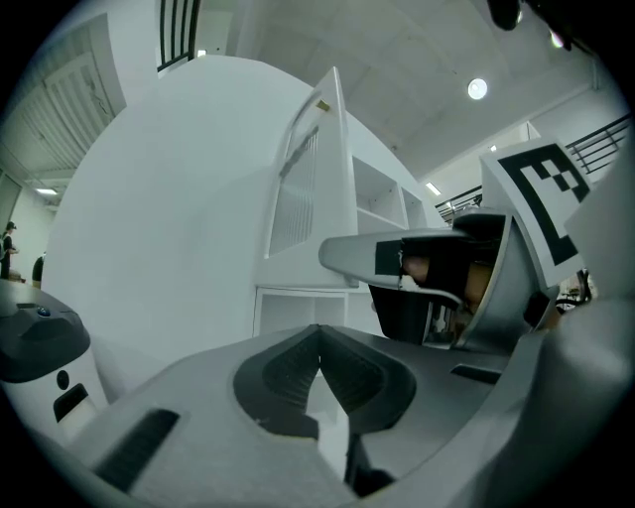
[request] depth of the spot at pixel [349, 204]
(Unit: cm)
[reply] ~15.0 cm.
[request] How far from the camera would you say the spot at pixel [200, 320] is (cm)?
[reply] ~35.6 cm.
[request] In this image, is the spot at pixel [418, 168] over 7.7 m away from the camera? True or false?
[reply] False.
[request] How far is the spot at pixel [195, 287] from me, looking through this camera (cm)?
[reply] ~37.7 cm.
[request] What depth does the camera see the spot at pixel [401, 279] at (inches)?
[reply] ~2.8 in.
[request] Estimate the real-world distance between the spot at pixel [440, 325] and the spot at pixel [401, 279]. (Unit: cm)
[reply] ~7.4 cm.
